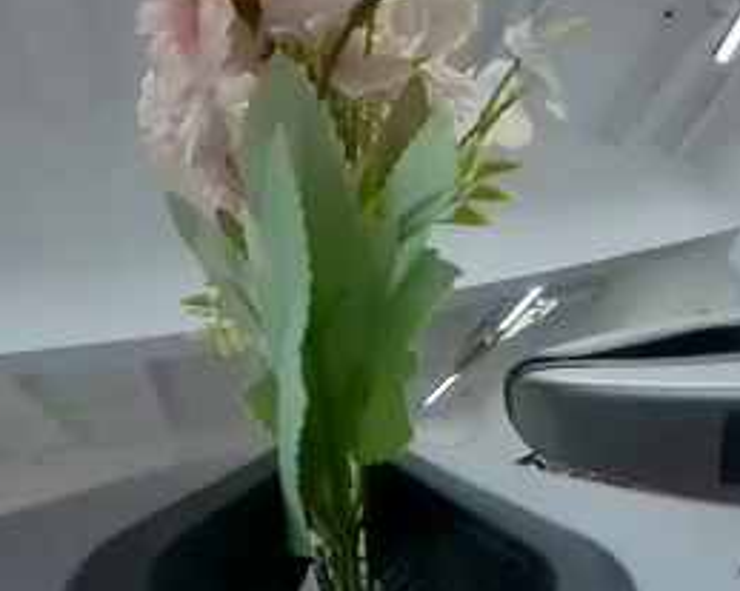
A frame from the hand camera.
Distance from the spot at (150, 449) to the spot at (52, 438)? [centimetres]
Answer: The distance of the spot at (52, 438) from the spot at (150, 449) is about 120.2cm.
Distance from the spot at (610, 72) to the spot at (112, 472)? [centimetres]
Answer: The distance of the spot at (112, 472) from the spot at (610, 72) is about 673.4cm.
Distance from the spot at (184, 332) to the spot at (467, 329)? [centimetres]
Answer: The distance of the spot at (467, 329) from the spot at (184, 332) is about 429.8cm.
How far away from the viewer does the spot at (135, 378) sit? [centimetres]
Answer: The spot at (135, 378) sits 417.5cm from the camera.
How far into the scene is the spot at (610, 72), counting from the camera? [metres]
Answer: Relative to the camera, the spot at (610, 72) sits at a depth of 3.110m.
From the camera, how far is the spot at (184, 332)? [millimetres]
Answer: The spot at (184, 332) has a depth from the camera of 1636mm.
